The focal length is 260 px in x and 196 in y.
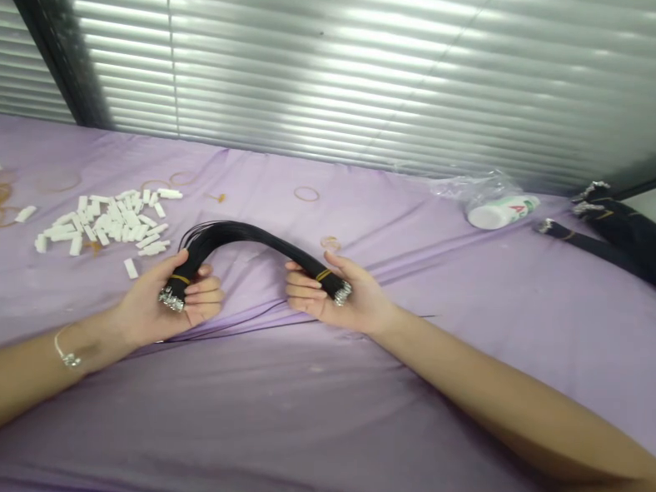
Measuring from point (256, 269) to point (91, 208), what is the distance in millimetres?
251

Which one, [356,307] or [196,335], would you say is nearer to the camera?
[196,335]

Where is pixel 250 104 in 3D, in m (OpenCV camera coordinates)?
(-0.137, -0.353, 0.446)

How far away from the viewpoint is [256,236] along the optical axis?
31.5cm

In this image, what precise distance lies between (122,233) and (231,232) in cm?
14.4

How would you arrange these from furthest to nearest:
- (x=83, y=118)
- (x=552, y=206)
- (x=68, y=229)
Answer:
(x=552, y=206) → (x=83, y=118) → (x=68, y=229)

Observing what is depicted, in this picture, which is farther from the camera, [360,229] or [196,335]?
[360,229]

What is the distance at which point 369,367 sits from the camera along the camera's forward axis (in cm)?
32.1

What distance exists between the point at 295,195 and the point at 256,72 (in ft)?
0.96

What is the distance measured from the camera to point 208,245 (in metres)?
0.28

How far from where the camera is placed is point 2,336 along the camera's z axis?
0.18m

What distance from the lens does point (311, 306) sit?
31.4 centimetres

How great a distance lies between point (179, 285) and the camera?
0.760 ft

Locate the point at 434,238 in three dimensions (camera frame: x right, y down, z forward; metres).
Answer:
(0.158, -0.019, 0.497)

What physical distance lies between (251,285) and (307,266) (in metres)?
0.07

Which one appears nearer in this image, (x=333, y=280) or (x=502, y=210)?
(x=333, y=280)

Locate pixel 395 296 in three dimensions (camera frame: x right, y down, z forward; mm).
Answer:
(80, 86, 396)

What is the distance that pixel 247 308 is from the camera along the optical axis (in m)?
0.29

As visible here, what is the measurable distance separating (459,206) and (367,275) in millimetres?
348

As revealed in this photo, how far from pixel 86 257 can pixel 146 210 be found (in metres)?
0.11

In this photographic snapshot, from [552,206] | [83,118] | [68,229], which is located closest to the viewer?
[68,229]

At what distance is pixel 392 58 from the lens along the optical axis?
39.5 cm

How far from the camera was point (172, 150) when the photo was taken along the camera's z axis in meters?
0.39
